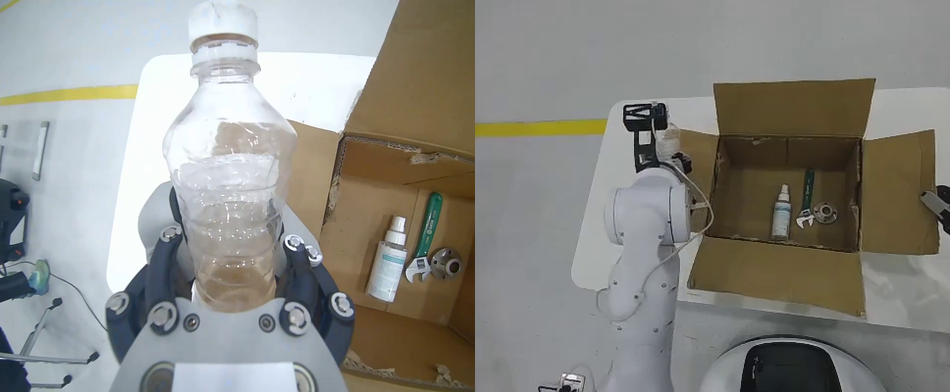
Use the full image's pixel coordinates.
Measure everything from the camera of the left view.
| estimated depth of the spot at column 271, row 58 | 35 cm. |
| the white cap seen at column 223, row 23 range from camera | 7 cm. |
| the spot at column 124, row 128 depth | 116 cm. |
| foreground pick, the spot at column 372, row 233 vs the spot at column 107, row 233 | The spot at column 372, row 233. |
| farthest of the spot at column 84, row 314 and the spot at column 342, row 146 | The spot at column 84, row 314. |
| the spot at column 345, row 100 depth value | 32 cm. |
